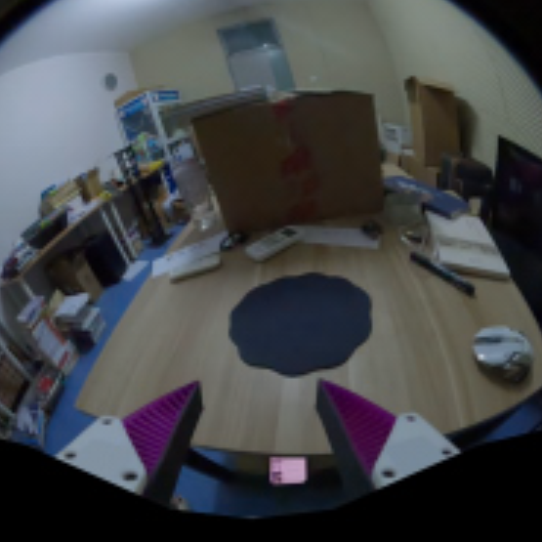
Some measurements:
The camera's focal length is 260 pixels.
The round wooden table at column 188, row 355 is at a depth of three hundred fifty-four millimetres.
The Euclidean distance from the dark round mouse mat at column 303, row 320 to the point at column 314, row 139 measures three hundred ninety-five millimetres.
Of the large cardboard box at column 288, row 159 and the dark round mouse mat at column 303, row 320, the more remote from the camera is the large cardboard box.
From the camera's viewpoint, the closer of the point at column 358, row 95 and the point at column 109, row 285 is the point at column 358, row 95.
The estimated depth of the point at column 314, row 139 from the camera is five hundred eleven millimetres.
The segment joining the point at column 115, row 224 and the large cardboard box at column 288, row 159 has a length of two thousand three hundred fifty-eight millimetres.
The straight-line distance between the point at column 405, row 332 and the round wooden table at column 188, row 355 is three hundred fifteen millimetres.
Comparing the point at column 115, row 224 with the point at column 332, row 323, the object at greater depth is the point at column 115, row 224.
